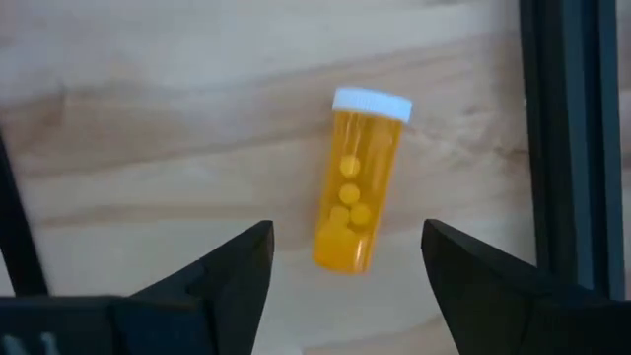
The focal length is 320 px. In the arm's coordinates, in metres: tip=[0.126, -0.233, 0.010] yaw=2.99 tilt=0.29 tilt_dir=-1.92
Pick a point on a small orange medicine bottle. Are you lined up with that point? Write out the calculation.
Small orange medicine bottle: at (354, 192)
Where the gripper would land: (347, 227)
Offset right in the picture ~ 0.002 m
Offset up in the picture ~ 0.012 m
Picture right, in the arm's axes = (cos(yaw), sin(yaw)) = (cos(2.99), sin(2.99)) = (-0.989, 0.151)
Picture up, in the arm's axes = (-sin(yaw), cos(yaw)) = (-0.151, -0.989)
Move = offset right * picture right + offset up * picture up = 0.002 * (-0.989, 0.151) + 0.012 * (-0.151, -0.989) = (-0.004, -0.012) m
Target = tip + move = (0.126, -0.233) + (-0.004, -0.012) = (0.122, -0.245) m
Distance to move = sqrt((-0.004)**2 + (-0.012)**2) = 0.013 m
Lined up (within 0.02 m)? 0.013 < 0.02, so yes
